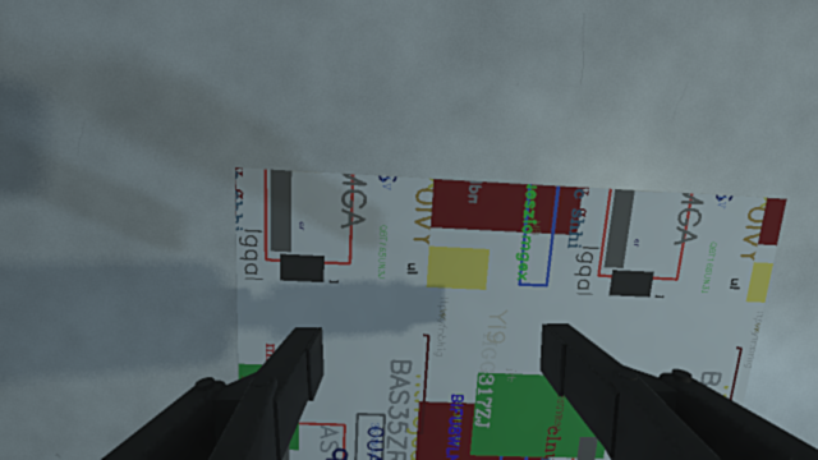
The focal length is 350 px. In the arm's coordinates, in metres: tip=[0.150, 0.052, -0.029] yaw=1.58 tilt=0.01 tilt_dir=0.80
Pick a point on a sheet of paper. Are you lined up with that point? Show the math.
Sheet of paper: pixel (479, 298)
Spot straight below the gripper: (423, 300)
Gap right in the picture ≈ 0.031 m
Gap up in the picture ≈ 0.001 m
Picture right, in the arm's axes = (cos(yaw), sin(yaw)) = (cos(1.58), sin(1.58)) = (-0.009, 1.000)
Picture up, in the arm's axes = (-sin(yaw), cos(yaw)) = (-1.000, -0.009)
Move = gap right × picture right + gap up × picture up = 0.031 × (-0.009, 1.000) + 0.001 × (-1.000, -0.009) = (-0.001, 0.031) m
Goal = tip + move = (0.150, 0.052) + (-0.001, 0.031) = (0.149, 0.083) m
Distance to move = √((-0.001)² + 0.031²) = 0.031 m
Lined up (within 0.02 m)? 0.031 ≥ 0.02, so no
